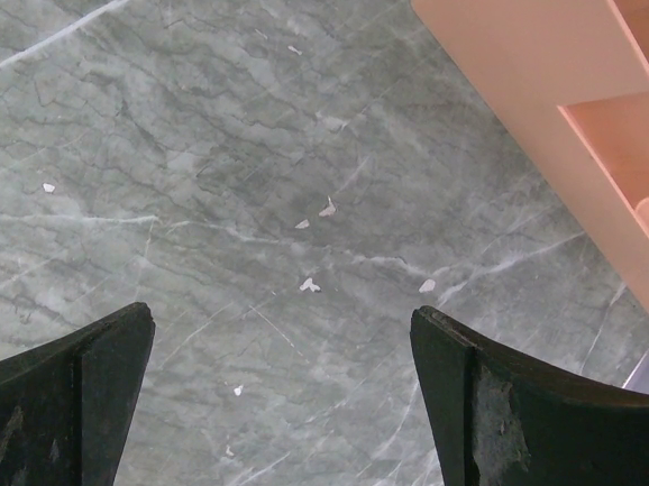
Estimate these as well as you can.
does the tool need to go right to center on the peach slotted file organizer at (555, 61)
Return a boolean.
true
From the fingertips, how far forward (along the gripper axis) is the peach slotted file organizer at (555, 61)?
Approximately 0.105 meters.
